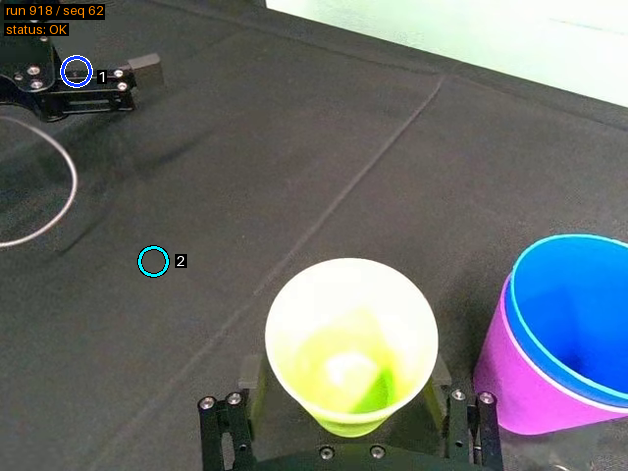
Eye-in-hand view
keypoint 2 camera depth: 0.272 m.
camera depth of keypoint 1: 0.223 m.
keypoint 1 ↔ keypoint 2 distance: 0.126 m.
